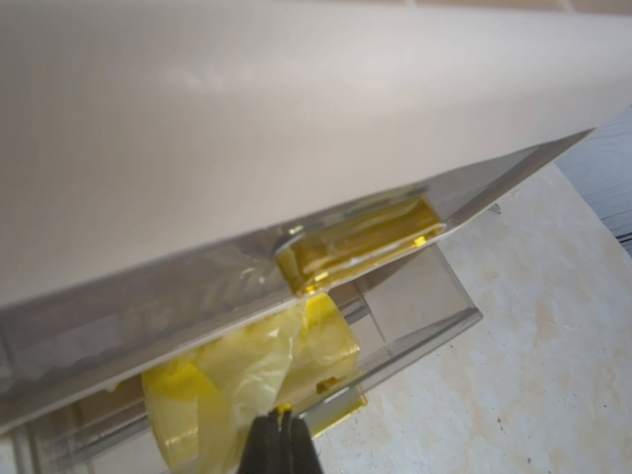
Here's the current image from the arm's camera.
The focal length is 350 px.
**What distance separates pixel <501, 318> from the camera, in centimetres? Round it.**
40

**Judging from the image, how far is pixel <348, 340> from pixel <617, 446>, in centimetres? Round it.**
38

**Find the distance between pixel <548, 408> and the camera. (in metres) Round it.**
0.38

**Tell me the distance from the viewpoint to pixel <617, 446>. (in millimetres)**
395

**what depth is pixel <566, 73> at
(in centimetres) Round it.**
7

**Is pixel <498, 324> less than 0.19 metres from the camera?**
No

